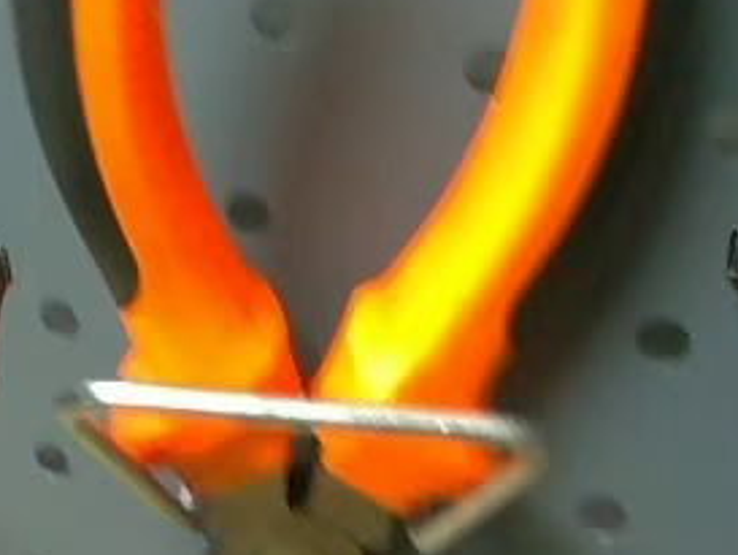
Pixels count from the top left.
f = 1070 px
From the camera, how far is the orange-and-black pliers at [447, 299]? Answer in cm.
Depth: 10.4 centimeters.
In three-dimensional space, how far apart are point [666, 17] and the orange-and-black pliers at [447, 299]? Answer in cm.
Approximately 3.2 centimeters.
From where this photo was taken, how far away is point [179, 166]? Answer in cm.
About 10.3 centimeters.
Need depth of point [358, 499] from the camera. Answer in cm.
About 12.8 centimeters.
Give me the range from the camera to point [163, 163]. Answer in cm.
10.1 centimeters or so.
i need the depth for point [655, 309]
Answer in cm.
I'd say 11.8 centimeters.
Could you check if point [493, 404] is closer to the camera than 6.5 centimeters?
no
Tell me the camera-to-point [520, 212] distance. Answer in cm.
It's 9.8 centimeters away.
